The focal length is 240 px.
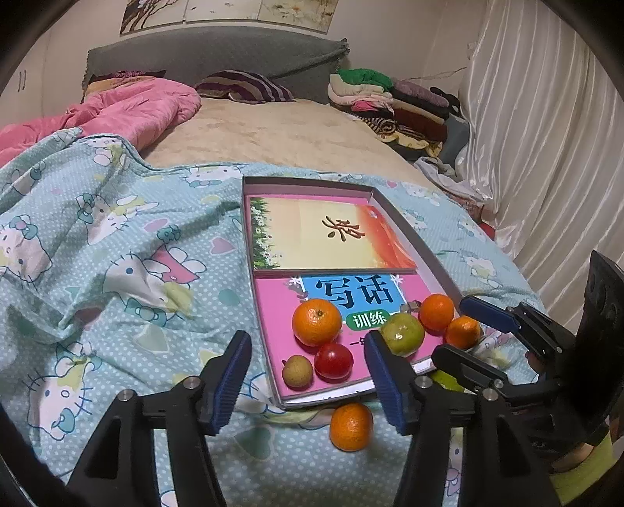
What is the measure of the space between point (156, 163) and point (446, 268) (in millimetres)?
565

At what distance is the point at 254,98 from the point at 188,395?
1418mm

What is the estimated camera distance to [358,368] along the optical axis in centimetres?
19.1

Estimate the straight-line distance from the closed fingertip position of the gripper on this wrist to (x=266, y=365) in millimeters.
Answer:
44

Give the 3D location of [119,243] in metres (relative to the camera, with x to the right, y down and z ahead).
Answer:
(-0.216, -0.034, 0.207)

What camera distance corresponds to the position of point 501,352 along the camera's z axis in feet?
0.717

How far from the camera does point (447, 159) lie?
1.436 m

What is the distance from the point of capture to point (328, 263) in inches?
10.15

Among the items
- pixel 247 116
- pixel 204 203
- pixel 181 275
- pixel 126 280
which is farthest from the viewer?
pixel 247 116

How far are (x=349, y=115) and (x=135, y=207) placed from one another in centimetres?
153.9

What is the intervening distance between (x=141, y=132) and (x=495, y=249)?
826mm

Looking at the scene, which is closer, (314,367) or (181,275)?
(314,367)

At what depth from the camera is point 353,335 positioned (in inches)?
8.40

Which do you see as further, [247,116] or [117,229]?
[247,116]

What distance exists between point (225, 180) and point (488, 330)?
44.6 centimetres

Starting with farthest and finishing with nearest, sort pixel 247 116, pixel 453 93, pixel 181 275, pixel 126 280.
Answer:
1. pixel 453 93
2. pixel 247 116
3. pixel 181 275
4. pixel 126 280

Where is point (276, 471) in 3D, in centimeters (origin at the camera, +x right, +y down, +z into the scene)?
(-2.1, 12.5, 11.2)

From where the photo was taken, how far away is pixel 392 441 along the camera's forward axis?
14.8cm

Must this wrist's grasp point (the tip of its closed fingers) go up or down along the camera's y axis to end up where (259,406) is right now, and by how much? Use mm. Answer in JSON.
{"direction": "down", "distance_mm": 50}

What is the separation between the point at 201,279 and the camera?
20.9cm

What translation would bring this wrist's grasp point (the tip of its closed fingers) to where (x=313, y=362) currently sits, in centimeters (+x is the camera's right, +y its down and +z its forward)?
(0.3, 3.8, 5.4)

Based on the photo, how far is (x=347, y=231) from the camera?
1.006 feet

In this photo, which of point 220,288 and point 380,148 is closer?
point 220,288

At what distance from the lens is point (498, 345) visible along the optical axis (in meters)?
0.220

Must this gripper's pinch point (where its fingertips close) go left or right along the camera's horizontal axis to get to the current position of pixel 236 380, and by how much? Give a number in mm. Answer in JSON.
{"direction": "left", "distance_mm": 29}

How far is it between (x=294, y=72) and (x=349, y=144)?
4.323 feet

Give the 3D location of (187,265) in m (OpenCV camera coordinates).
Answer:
(-0.121, -0.008, 0.213)
